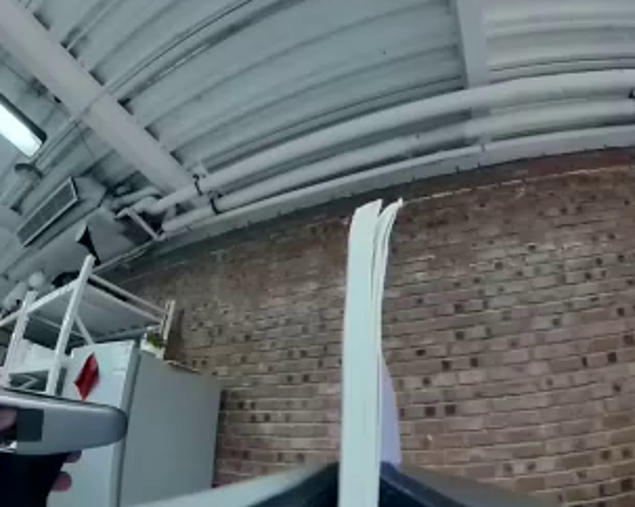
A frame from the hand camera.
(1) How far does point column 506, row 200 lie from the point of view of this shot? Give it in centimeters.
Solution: Approximately 137.5 centimeters.
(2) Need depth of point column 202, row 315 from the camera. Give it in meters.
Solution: Approximately 1.883 meters.
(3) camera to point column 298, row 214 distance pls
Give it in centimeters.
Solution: Approximately 194.9 centimeters.
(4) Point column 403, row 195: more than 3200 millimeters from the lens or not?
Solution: No.
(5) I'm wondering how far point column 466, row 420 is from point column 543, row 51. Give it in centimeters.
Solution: Approximately 179.7 centimeters.
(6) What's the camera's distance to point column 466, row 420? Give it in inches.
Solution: Approximately 38.3 inches.
